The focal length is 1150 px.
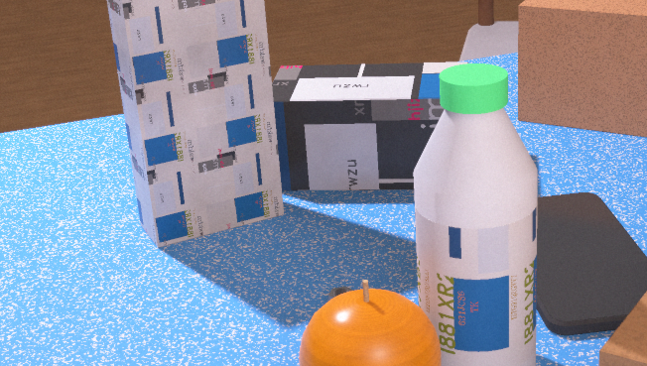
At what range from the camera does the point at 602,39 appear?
805mm

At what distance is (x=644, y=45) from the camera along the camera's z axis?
792 mm

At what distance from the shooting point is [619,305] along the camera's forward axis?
23.55 inches

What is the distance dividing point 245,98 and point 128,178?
153 mm

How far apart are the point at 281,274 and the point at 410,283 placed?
0.076 m

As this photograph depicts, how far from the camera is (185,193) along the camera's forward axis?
0.707 m

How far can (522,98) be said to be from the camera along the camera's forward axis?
854 mm

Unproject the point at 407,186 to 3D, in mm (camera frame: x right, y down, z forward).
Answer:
(56, 3, 764)

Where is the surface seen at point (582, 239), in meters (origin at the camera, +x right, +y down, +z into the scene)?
(0.150, 0.033, 0.667)

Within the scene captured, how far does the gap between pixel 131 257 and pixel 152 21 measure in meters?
0.146

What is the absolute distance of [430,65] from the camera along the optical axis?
0.792 metres

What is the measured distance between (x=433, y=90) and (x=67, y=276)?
0.846ft

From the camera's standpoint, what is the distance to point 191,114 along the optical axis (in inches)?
27.18

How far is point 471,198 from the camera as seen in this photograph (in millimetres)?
501

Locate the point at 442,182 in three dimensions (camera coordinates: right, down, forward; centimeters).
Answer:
(5.2, 0.0, 50.7)

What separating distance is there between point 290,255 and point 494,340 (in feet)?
0.629

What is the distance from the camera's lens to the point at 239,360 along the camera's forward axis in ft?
1.938
